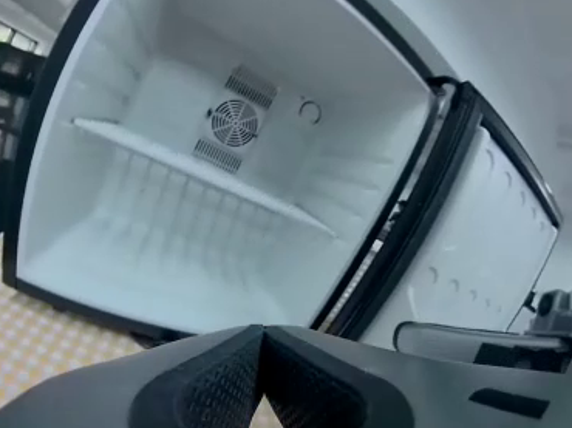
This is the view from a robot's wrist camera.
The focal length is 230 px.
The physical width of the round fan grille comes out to 80 mm.
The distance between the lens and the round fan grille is 384 mm.
